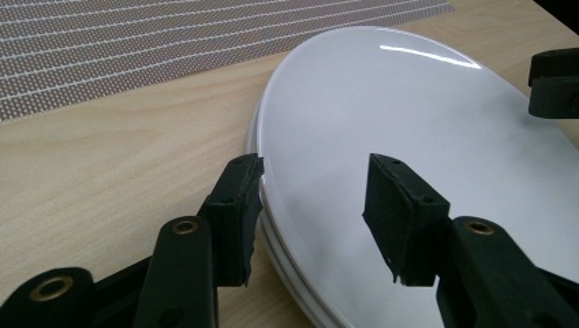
In camera coordinates, the top plate @ <424, 116> has a depth of 19.5 cm.
Comparing how far point <295, 133> and point <205, 250> are from the camera, the farther is point <295, 133>.
The camera is separated from point <475, 156> by 19.3 cm.
The distance from the top plate @ <424, 116> to point <295, 133> is 9.8 cm.
Along the camera's viewing axis, point <303, 268> is 8.9 cm out.
The camera's distance to point <183, 21> comes out to 19.2 cm.
The z-distance from the camera to point <7, 227> is 11.2 cm.
The actual distance between point <85, 15> and point <205, 250> is close to 18.4 cm.
